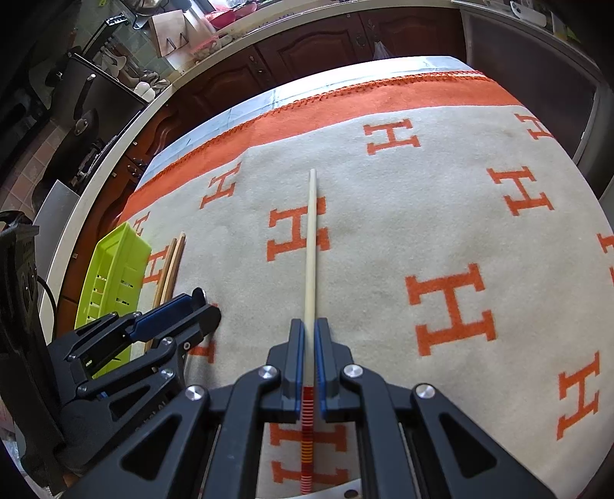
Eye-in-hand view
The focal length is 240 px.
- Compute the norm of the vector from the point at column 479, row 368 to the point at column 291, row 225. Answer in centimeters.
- The distance is about 15.1cm.
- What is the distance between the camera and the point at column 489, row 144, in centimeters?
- Roughly 13.2cm.
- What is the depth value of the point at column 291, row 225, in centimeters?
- I'd estimate 16.7cm.
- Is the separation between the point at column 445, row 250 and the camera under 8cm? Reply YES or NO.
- NO
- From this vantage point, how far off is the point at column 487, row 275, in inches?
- Depth: 4.1in.
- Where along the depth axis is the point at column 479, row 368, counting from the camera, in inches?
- Roughly 3.4in.
